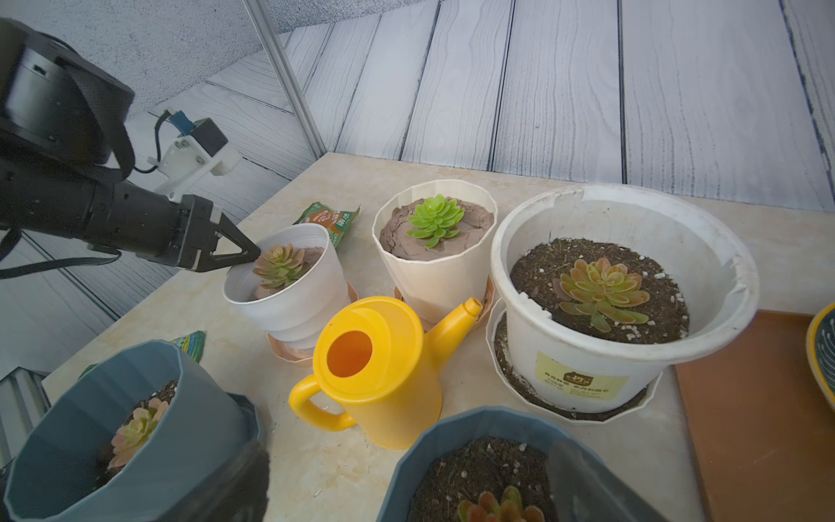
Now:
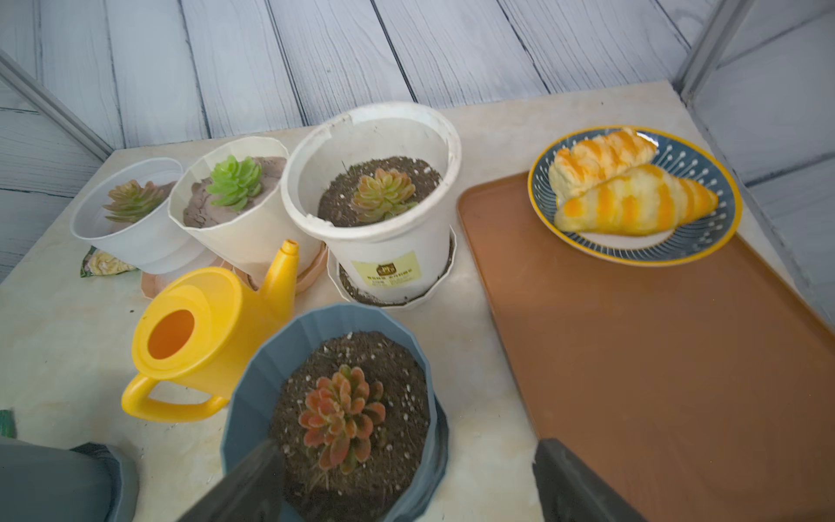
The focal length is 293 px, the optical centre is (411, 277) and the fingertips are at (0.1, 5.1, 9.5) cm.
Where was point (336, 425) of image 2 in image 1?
out of view
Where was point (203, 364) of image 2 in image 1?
[369, 401]
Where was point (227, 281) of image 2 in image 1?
[410, 323]
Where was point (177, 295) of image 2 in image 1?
[362, 315]
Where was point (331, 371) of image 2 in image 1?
[494, 484]
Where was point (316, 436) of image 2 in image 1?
out of view
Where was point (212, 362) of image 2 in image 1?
[376, 402]
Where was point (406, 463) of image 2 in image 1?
out of view
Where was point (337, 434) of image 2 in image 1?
out of view
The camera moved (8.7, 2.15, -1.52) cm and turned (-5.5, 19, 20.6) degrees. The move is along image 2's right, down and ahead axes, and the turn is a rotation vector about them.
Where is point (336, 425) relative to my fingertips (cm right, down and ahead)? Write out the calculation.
Same point in image 1: out of view, so can't triangulate
Depth ≈ 18.6 cm
Right of the camera ≈ -4.7 cm
Down from the camera ≈ 8.7 cm
Offset = (right, down, depth) - fingertips = (-4.7, 8.7, 18.6) - (0.1, 5.1, 9.5) = (-4.8, 3.6, 9.1) cm
Between the fingers? no
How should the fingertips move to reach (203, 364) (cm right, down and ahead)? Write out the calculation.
Same point in image 1: (369, 401)
Lens distortion: small
Without the rotation = (369, 401) rotated by (5.5, -19, -20.6) degrees = (313, 403)
Parallax in x = 313 - 203 = 110 px
Pixels from centre = 313 - 411 = -98 px
Depth = (focal length · move right - pixels from centre · move ahead) / parallax = (293 · 8.7 - (-98) · (-1.52)) / 110 = (2549.1 - 148.96) / 110 = 2400.14 / 110 = 21.8 cm
Right of the camera ≈ -15.5 cm
Down from the camera ≈ 6.0 cm
Offset = (right, down, depth) - fingertips = (-15.5, 6.0, 21.8) - (0.1, 5.1, 9.5) = (-15.6, 0.9, 12.3) cm
Between the fingers? no
